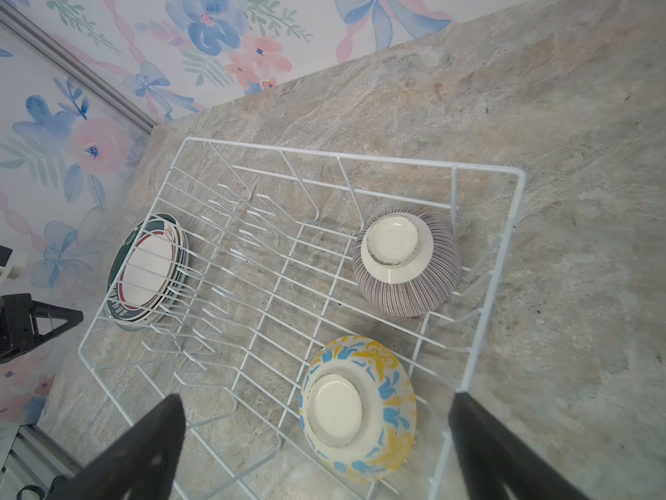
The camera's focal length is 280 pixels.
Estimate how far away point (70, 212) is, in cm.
66.6
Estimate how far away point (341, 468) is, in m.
0.24
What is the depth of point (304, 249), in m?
0.41
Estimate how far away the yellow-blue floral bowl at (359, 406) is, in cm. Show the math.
Physical span ≈ 10.5 cm
Edges: (299, 408), (416, 408)
Span in pixels = 416 - 299 = 117 px
Distance = focal length · physical span / span in pixels = 280 · 10.5 / 117 = 25.1 cm
